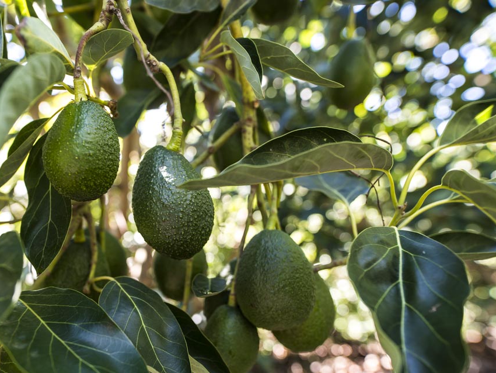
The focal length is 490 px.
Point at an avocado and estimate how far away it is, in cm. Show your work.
Pixel: (170, 204)
Opposite edges: (152, 148), (188, 258)
Apparent span = sqrt((188 - 152)**2 + (258 - 148)**2) = 116 px
Actual span ~ 9.9 cm
Distance from the camera = focal length * actual span / apparent span = 490 * 9.9 / 116 = 41.8 cm
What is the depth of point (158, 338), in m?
0.418
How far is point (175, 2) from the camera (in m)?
0.513
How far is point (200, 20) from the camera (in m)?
0.582
